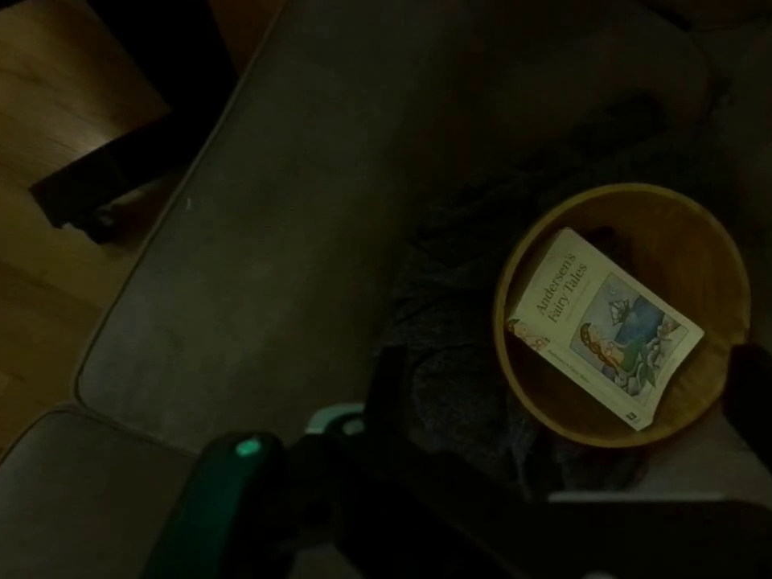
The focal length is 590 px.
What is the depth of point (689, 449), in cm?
65.4
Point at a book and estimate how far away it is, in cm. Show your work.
Pixel: (606, 330)
Endpoints: (531, 274), (669, 380)
Size in pixels = √((669 - 531)² + (380 - 274)²) = 174 px
Physical size ≈ 19.7 cm
Distance from the camera = focal length × physical size / size in pixels = 590 × 19.7 / 174 = 66.8 cm
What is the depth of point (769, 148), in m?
0.706
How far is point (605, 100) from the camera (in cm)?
76.8
